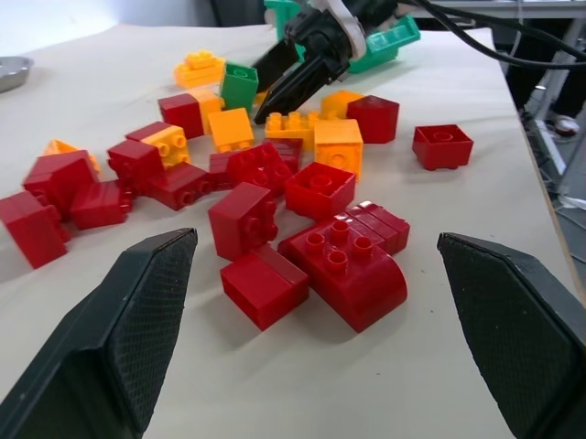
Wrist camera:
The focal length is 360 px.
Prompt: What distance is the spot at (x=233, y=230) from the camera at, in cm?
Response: 17.8 cm

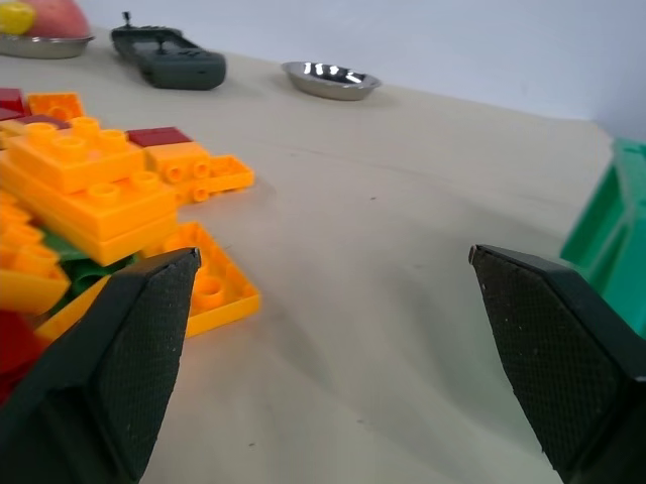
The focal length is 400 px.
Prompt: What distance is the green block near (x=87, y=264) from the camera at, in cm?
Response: 15.8 cm

